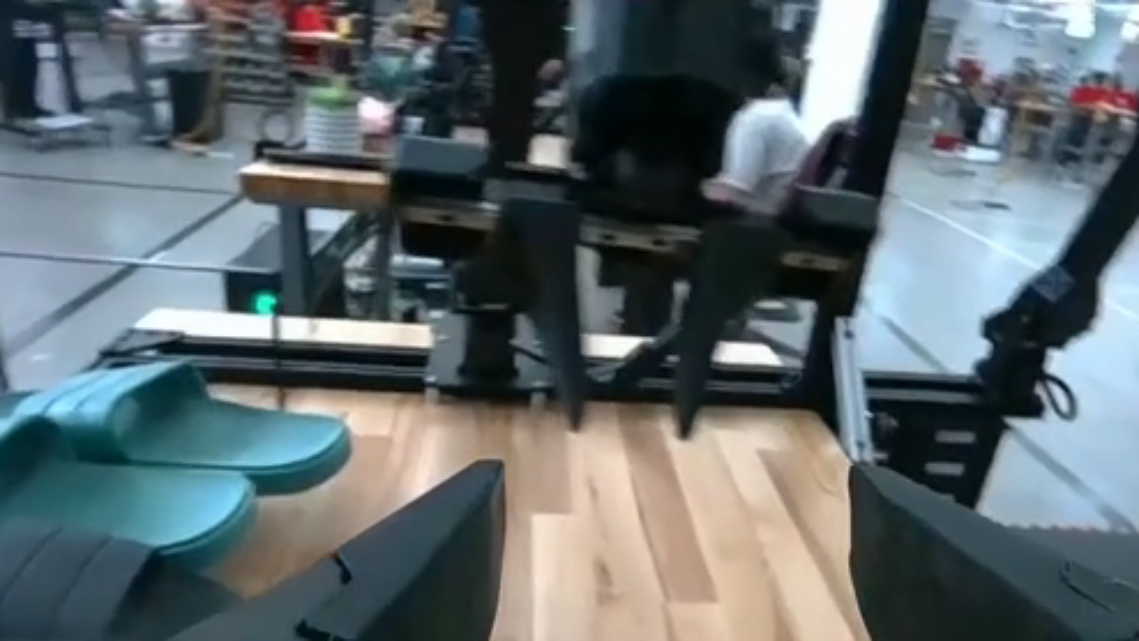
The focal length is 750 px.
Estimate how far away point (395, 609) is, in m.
0.065
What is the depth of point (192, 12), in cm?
520.4
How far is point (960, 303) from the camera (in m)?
3.693
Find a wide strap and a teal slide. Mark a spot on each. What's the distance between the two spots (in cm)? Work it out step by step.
Wide strap: at (44, 582), depth ~ 34.5 cm
Teal slide: at (141, 418), depth ~ 51.5 cm
Difference in the image plane ~ 9.1 cm
Depth difference = 51.5 - 34.5 = 17.0 cm
Total distance = sqrt(difference in the image plane**2 + depth difference**2) = sqrt(9.1**2 + 17.0**2) = 19.3 cm
